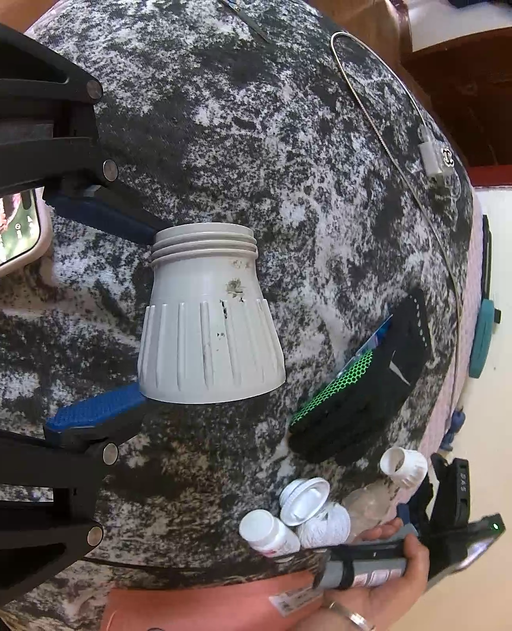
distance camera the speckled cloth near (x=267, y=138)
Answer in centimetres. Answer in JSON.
{"estimate_cm": 17.9}
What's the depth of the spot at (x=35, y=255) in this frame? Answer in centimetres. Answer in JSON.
{"estimate_cm": 12.7}
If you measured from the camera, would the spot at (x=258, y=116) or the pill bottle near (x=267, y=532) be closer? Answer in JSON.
{"estimate": "spot at (x=258, y=116)"}
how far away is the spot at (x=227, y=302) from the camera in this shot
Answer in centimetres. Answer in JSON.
{"estimate_cm": 9.6}
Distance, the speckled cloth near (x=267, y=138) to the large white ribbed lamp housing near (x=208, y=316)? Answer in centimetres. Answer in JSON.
{"estimate_cm": 16.0}
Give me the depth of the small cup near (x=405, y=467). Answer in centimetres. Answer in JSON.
{"estimate_cm": 27.4}
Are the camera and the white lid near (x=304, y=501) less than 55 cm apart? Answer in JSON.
{"estimate": true}
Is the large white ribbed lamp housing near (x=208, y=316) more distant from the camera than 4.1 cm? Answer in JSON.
{"estimate": true}
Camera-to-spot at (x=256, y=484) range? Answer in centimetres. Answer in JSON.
{"estimate_cm": 22.7}
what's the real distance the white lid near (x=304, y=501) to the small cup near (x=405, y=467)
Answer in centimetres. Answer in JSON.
{"estimate_cm": 14.8}
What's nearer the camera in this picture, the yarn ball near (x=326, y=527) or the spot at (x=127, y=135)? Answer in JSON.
{"estimate": "spot at (x=127, y=135)"}
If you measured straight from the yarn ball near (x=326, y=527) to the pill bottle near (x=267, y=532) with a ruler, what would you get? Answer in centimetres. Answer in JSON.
{"estimate_cm": 7.6}
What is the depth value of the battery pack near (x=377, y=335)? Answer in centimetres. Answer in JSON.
{"estimate_cm": 25.0}
